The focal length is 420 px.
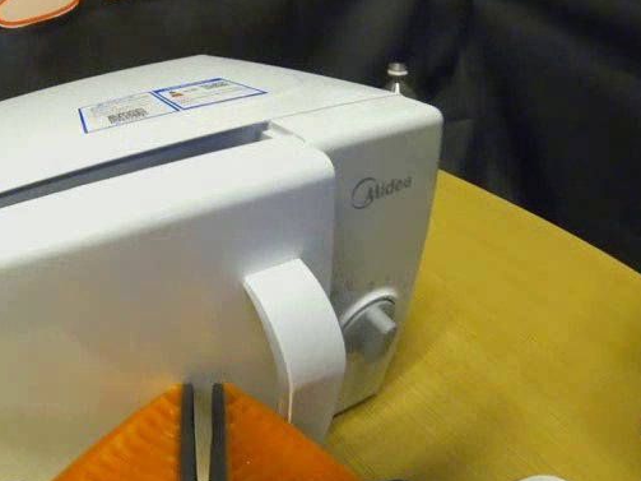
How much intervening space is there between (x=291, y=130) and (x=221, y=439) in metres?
0.11

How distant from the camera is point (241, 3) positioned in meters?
0.48

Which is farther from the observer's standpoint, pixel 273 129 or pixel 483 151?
pixel 483 151

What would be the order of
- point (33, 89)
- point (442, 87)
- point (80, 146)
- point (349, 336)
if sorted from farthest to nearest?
1. point (442, 87)
2. point (33, 89)
3. point (349, 336)
4. point (80, 146)

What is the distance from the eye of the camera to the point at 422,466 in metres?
0.25

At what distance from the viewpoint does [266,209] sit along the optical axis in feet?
0.37

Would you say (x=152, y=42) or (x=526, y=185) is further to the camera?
(x=526, y=185)

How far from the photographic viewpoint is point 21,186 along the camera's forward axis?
0.309 feet

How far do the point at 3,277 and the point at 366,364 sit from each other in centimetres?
20.4

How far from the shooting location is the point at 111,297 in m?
0.10

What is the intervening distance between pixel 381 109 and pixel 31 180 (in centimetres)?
12.9

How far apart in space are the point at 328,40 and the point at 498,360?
1.861 feet

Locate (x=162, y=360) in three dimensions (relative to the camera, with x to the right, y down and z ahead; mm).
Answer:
(-50, 46, 122)

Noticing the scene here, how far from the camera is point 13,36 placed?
13.60 inches

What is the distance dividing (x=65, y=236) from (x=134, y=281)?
24 mm

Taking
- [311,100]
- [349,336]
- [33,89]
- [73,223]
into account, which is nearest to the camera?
[73,223]

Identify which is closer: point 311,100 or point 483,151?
point 311,100

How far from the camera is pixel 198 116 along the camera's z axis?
5.64 inches

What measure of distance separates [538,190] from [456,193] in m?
0.43

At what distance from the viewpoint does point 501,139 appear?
0.88 metres

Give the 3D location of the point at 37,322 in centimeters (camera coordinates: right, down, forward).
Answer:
(-7.4, 2.7, 8.9)

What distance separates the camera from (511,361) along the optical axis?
1.081 ft

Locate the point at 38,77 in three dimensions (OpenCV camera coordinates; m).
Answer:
(-0.355, -0.247, 0.398)
